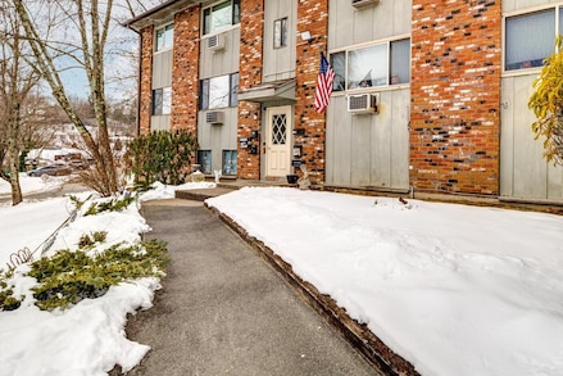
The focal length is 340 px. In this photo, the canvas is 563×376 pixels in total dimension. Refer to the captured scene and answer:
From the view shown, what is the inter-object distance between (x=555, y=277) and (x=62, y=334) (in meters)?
3.77

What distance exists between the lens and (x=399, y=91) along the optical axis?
741cm

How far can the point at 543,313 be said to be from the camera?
2031mm

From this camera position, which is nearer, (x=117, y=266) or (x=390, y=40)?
(x=117, y=266)

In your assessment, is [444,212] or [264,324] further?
[444,212]

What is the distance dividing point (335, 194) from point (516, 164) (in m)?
3.85

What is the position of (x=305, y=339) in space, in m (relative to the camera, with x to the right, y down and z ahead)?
(0.21, 1.12, 2.66)

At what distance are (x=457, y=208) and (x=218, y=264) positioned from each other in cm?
396

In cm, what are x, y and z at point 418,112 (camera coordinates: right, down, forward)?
(303, -167, 695)

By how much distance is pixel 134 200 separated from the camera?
7536mm

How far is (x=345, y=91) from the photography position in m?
8.47

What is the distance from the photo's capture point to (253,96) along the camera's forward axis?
9.74 meters

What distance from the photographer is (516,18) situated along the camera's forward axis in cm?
567

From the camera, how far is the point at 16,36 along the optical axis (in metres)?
8.24

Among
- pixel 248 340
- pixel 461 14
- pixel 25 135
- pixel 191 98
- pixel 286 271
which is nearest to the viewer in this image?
pixel 248 340

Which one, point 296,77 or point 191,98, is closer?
point 296,77

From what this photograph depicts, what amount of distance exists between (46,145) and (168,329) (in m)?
27.0

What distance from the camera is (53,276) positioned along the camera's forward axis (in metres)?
3.56

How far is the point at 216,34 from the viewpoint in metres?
12.4

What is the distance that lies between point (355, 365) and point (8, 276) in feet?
11.6

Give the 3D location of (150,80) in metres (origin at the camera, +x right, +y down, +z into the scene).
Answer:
(-5.75, -4.95, 15.89)

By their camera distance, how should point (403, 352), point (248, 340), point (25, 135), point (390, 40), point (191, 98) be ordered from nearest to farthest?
point (403, 352)
point (248, 340)
point (390, 40)
point (191, 98)
point (25, 135)

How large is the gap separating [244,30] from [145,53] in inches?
283
